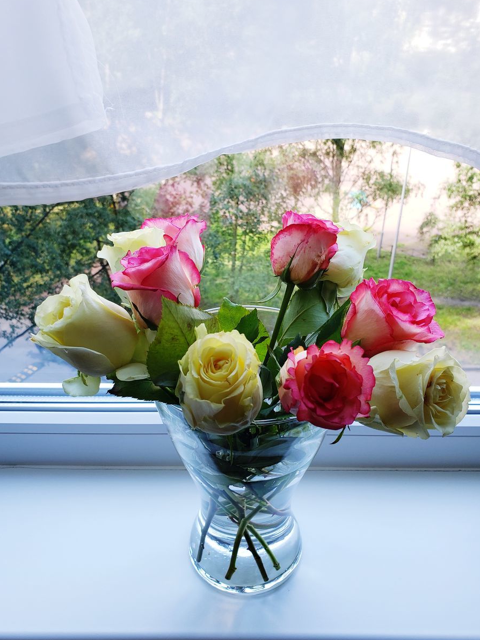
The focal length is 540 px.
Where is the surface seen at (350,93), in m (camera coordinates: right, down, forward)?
(0.10, -0.21, 0.50)

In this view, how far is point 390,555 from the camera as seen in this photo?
70 cm

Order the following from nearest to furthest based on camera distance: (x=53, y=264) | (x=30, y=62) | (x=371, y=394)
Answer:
(x=371, y=394) → (x=30, y=62) → (x=53, y=264)

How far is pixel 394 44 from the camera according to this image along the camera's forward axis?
1.58 feet

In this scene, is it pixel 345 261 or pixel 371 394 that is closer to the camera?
pixel 371 394

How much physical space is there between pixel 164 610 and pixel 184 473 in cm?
23

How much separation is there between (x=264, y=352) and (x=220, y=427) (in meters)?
0.12

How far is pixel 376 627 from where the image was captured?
603 mm

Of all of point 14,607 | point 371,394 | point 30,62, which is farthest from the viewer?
point 14,607

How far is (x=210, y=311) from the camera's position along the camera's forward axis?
593mm

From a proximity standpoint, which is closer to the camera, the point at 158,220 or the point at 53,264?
the point at 158,220

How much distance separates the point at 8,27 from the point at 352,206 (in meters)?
0.46

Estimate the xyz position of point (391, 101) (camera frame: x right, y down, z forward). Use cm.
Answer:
(14, -20, 50)

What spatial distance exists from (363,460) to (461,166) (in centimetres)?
45

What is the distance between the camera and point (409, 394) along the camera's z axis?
1.39 ft

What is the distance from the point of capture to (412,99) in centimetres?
50

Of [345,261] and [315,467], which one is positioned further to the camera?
[315,467]

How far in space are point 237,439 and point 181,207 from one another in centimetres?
38

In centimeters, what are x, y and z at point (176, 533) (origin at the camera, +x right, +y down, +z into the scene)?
(-9, 29, 73)

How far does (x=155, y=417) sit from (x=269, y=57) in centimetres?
53

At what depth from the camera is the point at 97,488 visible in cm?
81

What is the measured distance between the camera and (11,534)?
0.73 metres

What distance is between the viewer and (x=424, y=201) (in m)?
0.75
